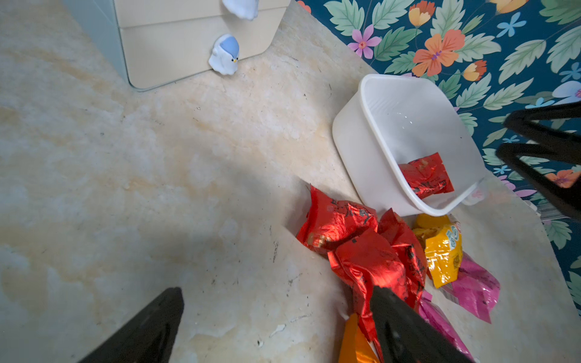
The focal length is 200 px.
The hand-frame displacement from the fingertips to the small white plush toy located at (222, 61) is 5.6 cm to the left, 9.7 cm up and 15.7 cm forward.
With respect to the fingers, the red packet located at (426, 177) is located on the right.
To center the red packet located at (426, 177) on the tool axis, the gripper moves 18.4 cm to the right and 2.3 cm down.
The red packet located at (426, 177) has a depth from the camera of 25.8 cm.
